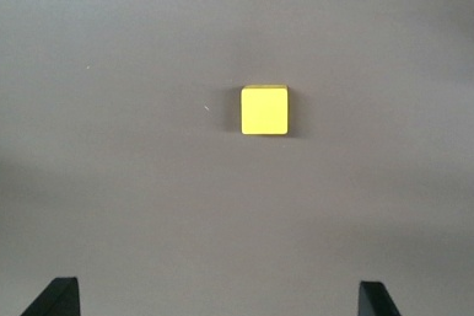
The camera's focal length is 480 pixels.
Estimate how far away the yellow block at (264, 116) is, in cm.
51.9
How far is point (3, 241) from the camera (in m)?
0.607
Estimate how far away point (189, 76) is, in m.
0.561
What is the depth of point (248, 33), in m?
0.549
